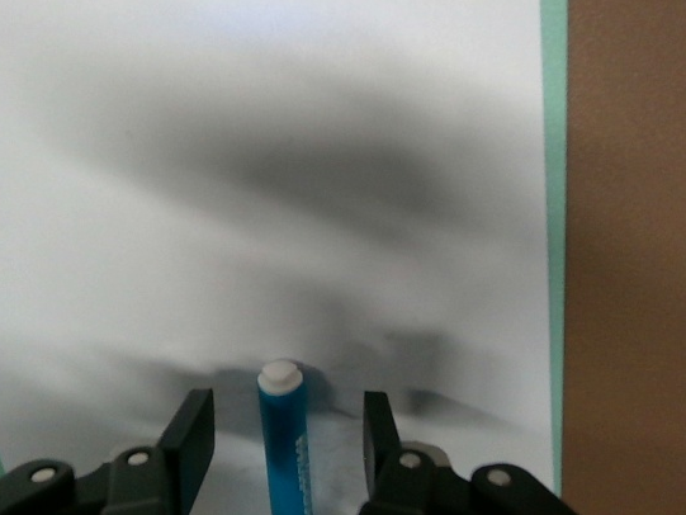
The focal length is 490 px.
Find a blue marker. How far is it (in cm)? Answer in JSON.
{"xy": [283, 390], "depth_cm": 15.7}
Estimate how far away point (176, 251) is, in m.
0.16
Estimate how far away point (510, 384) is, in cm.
16.8
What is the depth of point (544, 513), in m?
0.10
